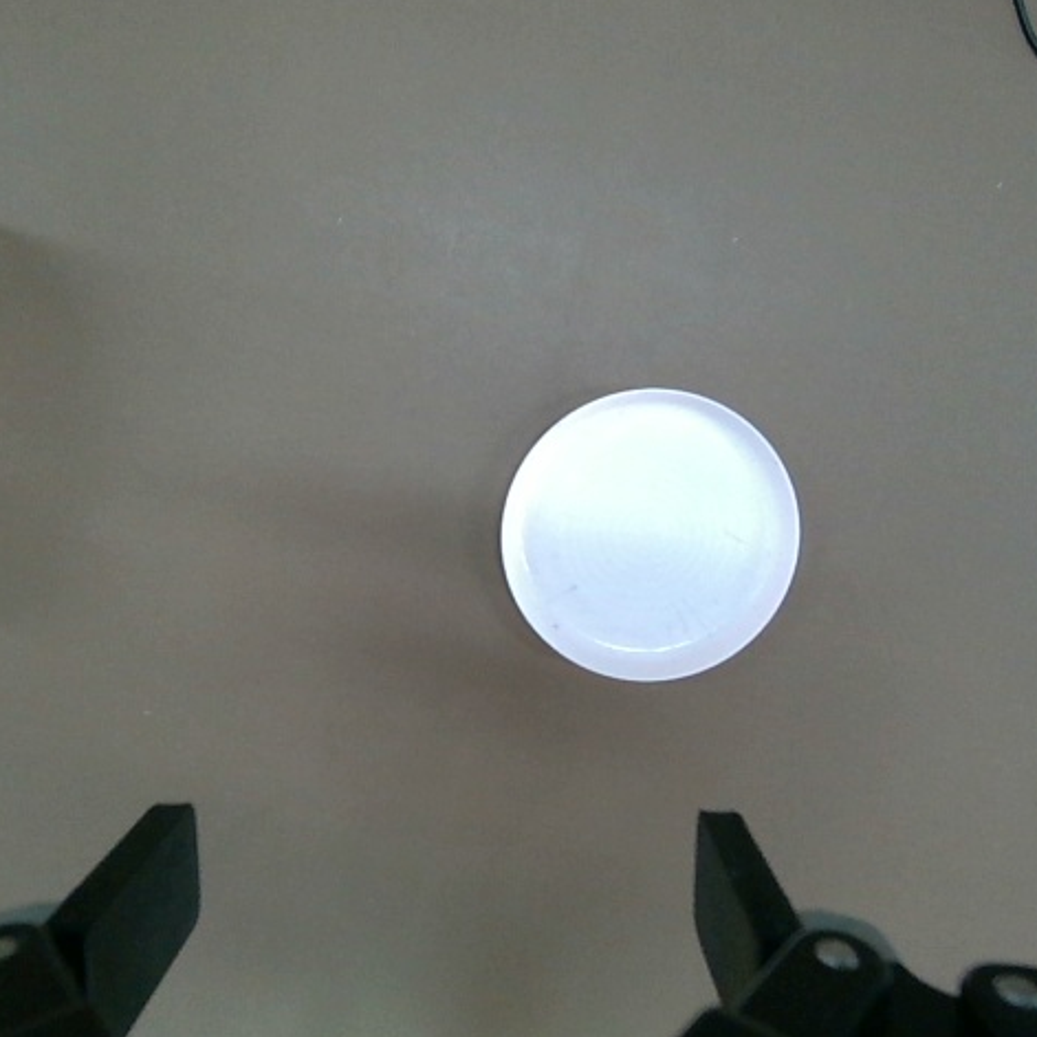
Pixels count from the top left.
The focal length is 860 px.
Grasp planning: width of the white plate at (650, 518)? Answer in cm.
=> 18.2 centimeters
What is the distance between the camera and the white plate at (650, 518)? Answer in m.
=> 0.537 meters
